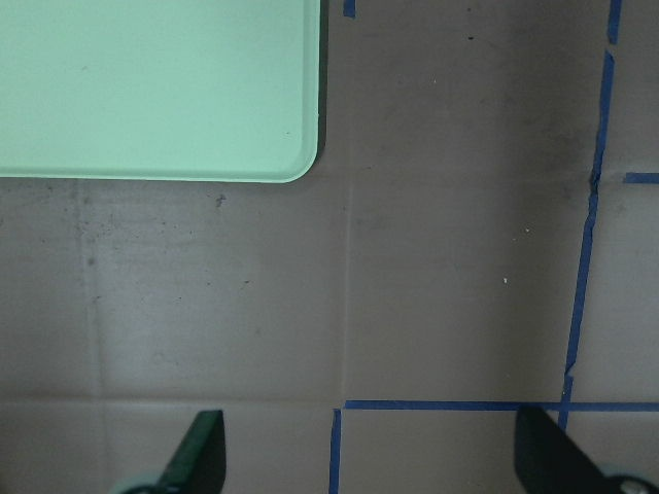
Query: the depth at the point at (592,263) in inches?
Result: Around 18.3 in.
Query: What's the as-the-crow-flies distance from the point at (491,381) to the point at (328,67) in inches?
Result: Around 13.6 in.
Query: Can you estimate how far the point at (592,263) is from the point at (78,240) in inches?
Result: Around 19.4 in.
